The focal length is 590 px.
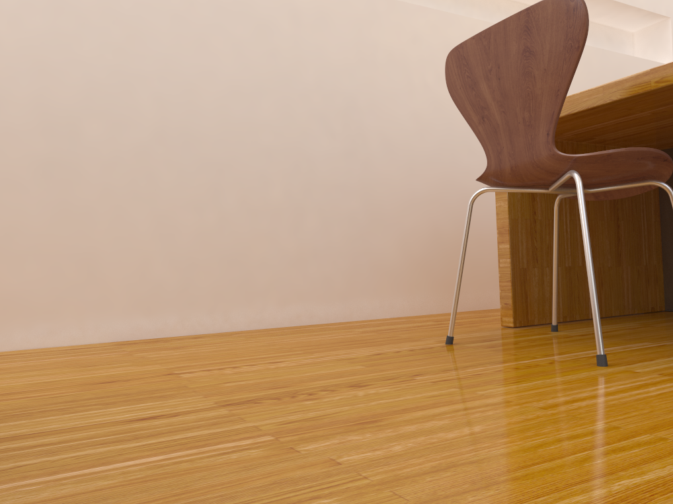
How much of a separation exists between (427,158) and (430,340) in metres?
1.01

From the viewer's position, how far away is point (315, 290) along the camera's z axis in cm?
202

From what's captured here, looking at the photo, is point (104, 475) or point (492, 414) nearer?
point (104, 475)

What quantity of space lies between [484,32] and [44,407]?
1.09m

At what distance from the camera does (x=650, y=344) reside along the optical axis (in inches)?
49.7

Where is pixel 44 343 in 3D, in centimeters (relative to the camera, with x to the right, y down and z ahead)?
(-80, 25, 160)

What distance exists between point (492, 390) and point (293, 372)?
0.38 meters

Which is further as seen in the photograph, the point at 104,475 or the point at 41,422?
the point at 41,422

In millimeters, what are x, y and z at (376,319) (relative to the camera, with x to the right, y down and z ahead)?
(145, 245, 2126)

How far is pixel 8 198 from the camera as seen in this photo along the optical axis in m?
1.58

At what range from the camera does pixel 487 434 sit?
638 mm

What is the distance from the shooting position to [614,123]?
5.26ft

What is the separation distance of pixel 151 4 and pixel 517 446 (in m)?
1.70

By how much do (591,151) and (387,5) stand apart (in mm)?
940

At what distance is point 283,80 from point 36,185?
85 cm

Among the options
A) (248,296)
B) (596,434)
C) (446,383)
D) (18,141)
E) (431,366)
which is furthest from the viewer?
(248,296)

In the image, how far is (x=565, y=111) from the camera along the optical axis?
1501mm

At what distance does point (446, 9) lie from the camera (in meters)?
2.65

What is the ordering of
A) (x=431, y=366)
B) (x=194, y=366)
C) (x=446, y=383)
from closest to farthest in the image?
(x=446, y=383) < (x=431, y=366) < (x=194, y=366)

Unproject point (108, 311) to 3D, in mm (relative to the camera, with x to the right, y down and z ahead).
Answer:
(-655, 171, 1687)

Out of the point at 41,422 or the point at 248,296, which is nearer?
the point at 41,422

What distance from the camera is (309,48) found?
2048 millimetres

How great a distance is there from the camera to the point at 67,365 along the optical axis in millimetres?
1261
